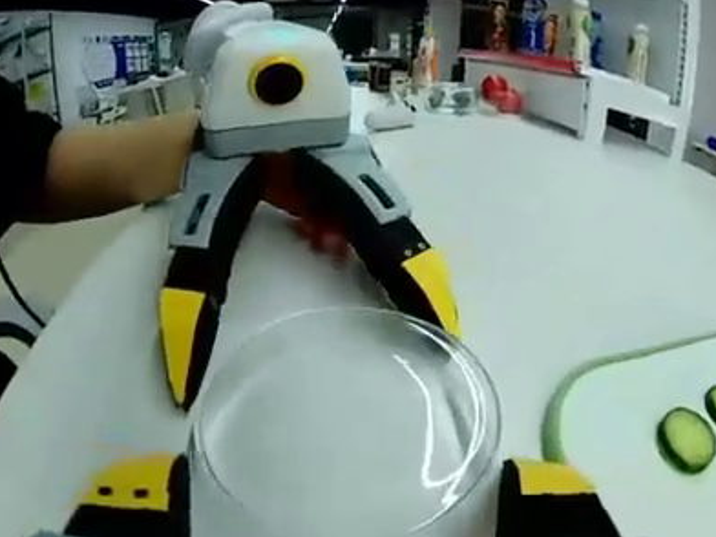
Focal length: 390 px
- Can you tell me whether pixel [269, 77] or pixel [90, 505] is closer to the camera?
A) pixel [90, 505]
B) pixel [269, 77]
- A
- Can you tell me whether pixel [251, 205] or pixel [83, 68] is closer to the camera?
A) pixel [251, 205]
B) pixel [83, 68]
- A
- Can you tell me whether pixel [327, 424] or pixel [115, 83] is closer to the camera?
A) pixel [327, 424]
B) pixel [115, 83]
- A
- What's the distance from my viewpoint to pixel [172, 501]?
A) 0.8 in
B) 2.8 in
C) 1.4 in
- B
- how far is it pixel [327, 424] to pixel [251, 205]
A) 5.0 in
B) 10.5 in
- A
